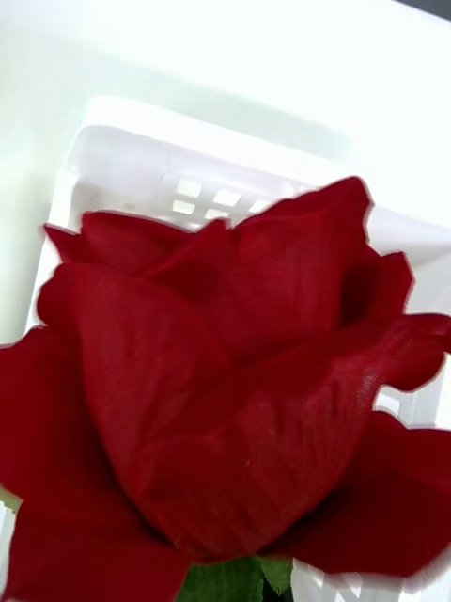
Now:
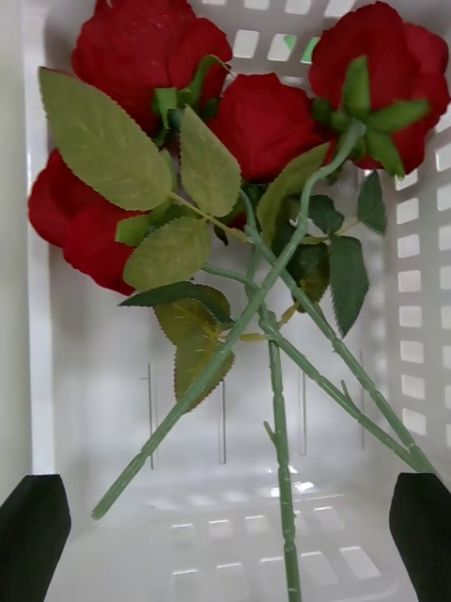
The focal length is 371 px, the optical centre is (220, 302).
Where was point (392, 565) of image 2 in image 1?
out of view
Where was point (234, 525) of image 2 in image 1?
out of view
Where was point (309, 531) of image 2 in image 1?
out of view
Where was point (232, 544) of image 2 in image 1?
out of view
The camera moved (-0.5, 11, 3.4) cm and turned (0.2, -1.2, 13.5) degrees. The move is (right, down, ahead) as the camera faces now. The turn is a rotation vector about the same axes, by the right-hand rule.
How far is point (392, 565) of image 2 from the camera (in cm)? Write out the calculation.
In image 1: out of view, so can't triangulate
Depth ≈ 20.8 cm
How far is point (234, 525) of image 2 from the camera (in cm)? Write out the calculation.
In image 1: out of view, so can't triangulate
Depth ≈ 24.8 cm
